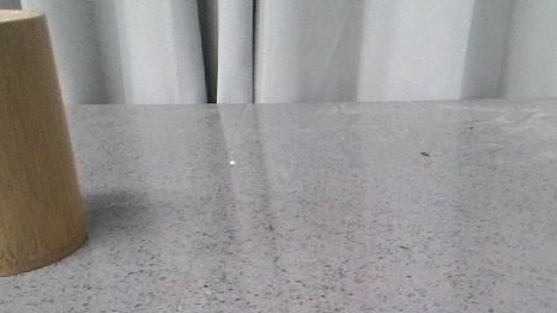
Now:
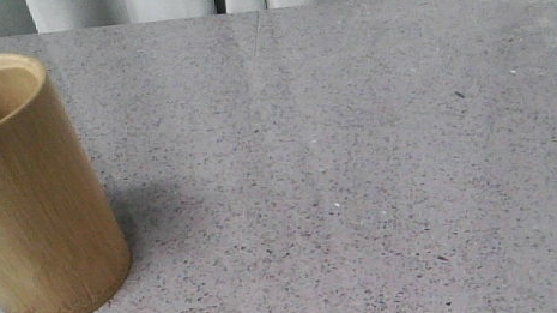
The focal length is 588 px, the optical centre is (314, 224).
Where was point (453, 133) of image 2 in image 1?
[418, 175]
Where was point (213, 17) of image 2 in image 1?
[204, 104]
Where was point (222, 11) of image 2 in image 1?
[212, 102]
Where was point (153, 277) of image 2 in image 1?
[107, 249]
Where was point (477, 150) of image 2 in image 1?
[440, 185]
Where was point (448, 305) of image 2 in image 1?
[409, 277]
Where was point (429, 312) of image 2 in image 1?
[388, 281]
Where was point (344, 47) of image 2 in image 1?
[321, 125]
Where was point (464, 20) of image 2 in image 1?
[430, 116]
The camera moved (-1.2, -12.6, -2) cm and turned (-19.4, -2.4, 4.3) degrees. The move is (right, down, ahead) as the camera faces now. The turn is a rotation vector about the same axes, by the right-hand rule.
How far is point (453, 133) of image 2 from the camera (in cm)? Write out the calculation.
In image 1: (418, 175)
Lens distortion: small
With the camera's turn undone = (418, 175) rotated by (19.4, 2.4, -4.3) degrees = (443, -51)
Disparity in y = -51 − 133 = -184 px
Pixels from centre = -51 − 224 = -275 px
Depth = (focal length × move down − pixels from centre × move ahead) ÷ disparity = (588 × (-12.6) − (-275) × (-2)) ÷ (-184) = (-7408.8 − 550) ÷ (-184) = -7958.8 ÷ (-184) = 43.3 cm
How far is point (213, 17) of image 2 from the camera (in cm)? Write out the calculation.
In image 1: (204, 104)
Lens distortion: small
With the camera's turn undone = (204, 104) rotated by (19.4, 2.4, -4.3) degrees = (198, -117)
Disparity in y = -117 − 17 = -134 px
Pixels from centre = -117 − 224 = -341 px
Depth = (focal length × move down − pixels from centre × move ahead) ÷ disparity = (588 × (-12.6) − (-341) × (-2)) ÷ (-134) = (-7408.8 − 682) ÷ (-134) = -8090.8 ÷ (-134) = 60.4 cm
